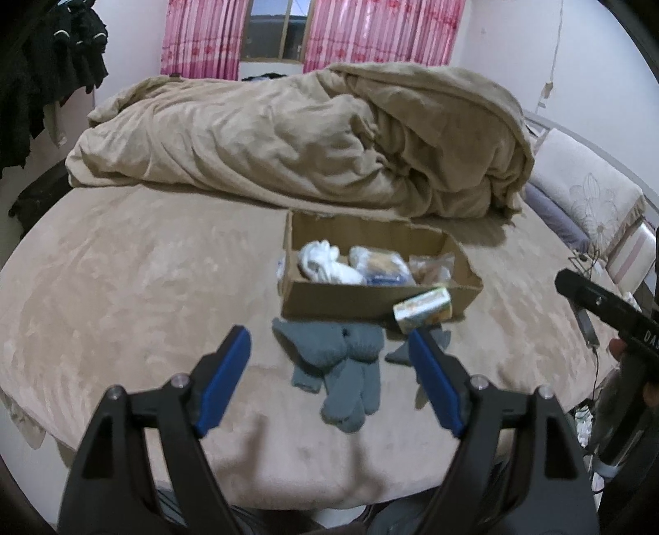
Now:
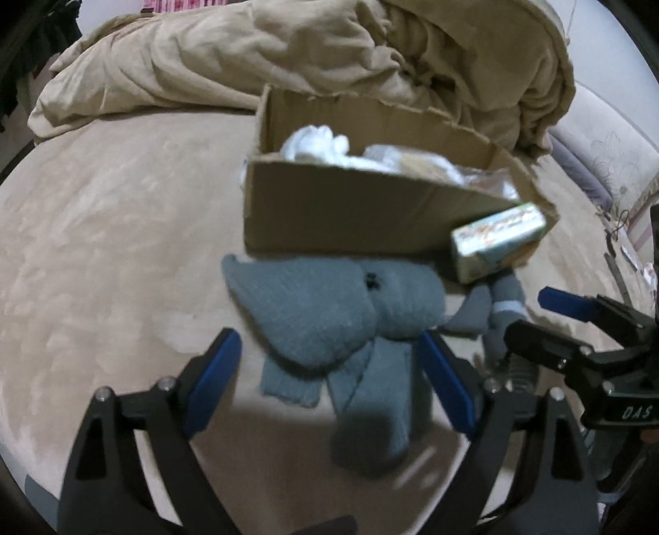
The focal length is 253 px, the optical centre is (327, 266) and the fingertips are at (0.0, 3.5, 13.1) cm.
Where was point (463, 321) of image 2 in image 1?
[399, 354]
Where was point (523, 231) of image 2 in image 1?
[434, 305]
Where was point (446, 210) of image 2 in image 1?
[390, 296]
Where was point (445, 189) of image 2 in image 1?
[384, 288]
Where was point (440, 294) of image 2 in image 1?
[382, 339]
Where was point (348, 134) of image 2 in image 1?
[338, 245]
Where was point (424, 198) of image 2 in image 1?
[375, 292]
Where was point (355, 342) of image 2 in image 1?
[337, 358]
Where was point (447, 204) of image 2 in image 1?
[389, 294]
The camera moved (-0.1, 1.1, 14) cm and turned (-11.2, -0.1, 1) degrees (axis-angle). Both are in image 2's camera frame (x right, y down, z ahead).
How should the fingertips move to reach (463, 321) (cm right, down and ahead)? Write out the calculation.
Match in image 1: (399, 354)
Lens distortion: too large to triangulate
Depth ≈ 13.6 cm
Right of the camera ≈ 8.3 cm
Down from the camera ≈ 3.4 cm
From the fingertips = (right, down, depth) − fingertips = (8.3, 3.4, 13.6) − (0.0, 3.5, 13.1) = (8.3, -0.1, 0.5) cm
Between the fingers? no
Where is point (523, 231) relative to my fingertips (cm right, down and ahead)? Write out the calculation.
Match in image 1: (434, 305)
Lens distortion: too large to triangulate
Depth ≈ 11.7 cm
Right of the camera ≈ 11.7 cm
Down from the camera ≈ -2.1 cm
From the fingertips = (right, down, depth) − fingertips = (11.7, -2.1, 11.7) − (0.0, 3.5, 13.1) = (11.7, -5.6, -1.4) cm
Between the fingers? no
